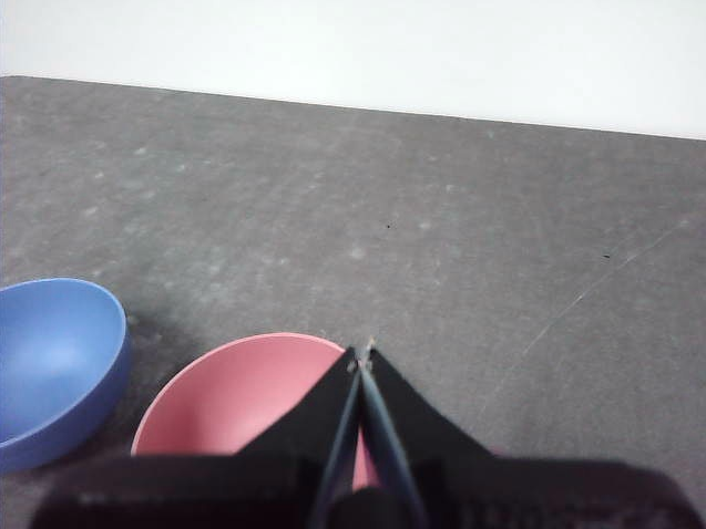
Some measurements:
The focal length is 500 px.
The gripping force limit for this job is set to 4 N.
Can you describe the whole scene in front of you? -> I see a grey, slightly worn surface with a blue bowl at the left edge and a pink bowl near the bottom, partly hidden by my black gripper. The rest of the surface is mostly clear. Beyond its far edge is a plain white area.
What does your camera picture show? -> It shows a blue bowl and a pink bowl on a dark grey surface, with my dark gripper in front and a white background behind.
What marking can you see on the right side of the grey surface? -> There is a thin, pale line like a scratch or crease running diagonally across it.
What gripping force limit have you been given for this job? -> My gripping force limit for this job is 4 N.
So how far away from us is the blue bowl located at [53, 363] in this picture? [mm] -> About 407 mm.
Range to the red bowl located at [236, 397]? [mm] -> That's 350 mm.
